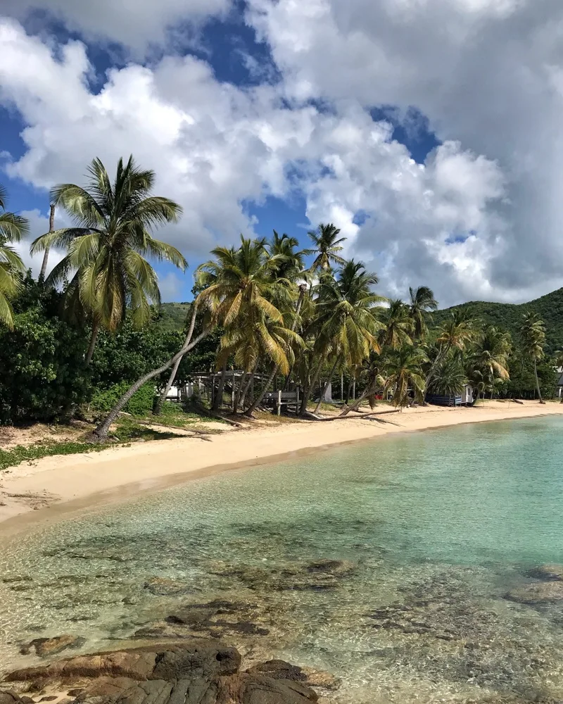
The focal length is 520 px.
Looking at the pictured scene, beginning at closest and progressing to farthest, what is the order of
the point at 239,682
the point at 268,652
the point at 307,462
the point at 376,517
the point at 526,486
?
the point at 239,682, the point at 268,652, the point at 376,517, the point at 526,486, the point at 307,462

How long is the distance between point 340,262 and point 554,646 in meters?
30.0

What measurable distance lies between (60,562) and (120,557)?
88 cm

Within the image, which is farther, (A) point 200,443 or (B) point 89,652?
(A) point 200,443

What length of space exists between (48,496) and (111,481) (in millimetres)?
2189

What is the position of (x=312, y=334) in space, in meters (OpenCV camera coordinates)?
(1.91, -1.12, 32.28)

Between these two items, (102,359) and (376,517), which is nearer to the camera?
(376,517)

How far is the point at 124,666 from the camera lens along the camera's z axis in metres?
4.59

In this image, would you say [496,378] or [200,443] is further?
[496,378]

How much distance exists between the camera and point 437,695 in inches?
181

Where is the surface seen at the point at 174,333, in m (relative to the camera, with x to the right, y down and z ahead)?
(-5.66, -0.99, 27.52)

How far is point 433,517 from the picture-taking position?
11141mm

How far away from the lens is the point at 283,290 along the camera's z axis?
26.3m

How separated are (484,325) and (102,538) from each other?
66.7 m

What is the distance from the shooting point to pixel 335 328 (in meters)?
29.0

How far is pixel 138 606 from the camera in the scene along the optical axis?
627 cm

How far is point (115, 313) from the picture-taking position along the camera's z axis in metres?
17.0

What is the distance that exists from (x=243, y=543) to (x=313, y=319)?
76.6 feet

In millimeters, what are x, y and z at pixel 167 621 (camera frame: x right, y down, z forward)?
(-1290, 3036, 5844)

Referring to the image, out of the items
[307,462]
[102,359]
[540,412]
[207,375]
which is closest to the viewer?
[307,462]

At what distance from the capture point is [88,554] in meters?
8.23

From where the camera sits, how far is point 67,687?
14.3 feet

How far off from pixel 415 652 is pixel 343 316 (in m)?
24.1
